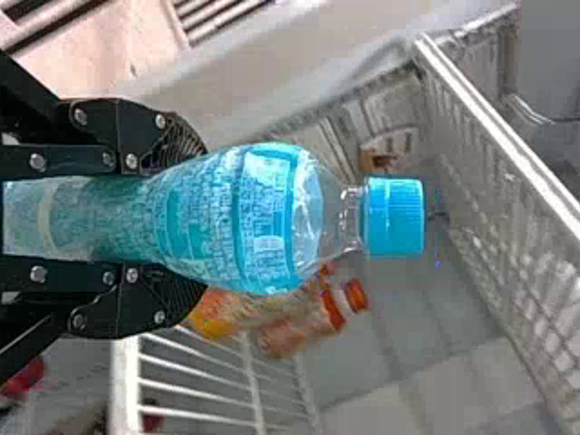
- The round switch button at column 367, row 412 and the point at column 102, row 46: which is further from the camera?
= Not visible
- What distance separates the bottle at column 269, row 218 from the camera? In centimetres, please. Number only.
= 13.0
